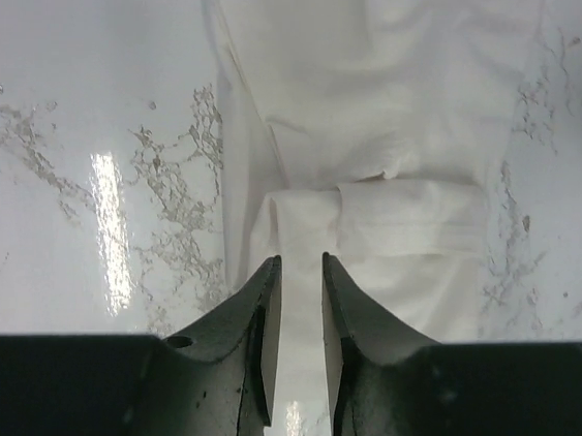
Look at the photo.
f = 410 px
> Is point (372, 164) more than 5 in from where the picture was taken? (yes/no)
Yes
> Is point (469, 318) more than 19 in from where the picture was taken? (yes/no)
No
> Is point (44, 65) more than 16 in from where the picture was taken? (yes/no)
No
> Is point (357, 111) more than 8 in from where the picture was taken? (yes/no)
Yes
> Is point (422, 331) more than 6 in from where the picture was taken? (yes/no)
Yes
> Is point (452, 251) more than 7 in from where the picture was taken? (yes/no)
Yes
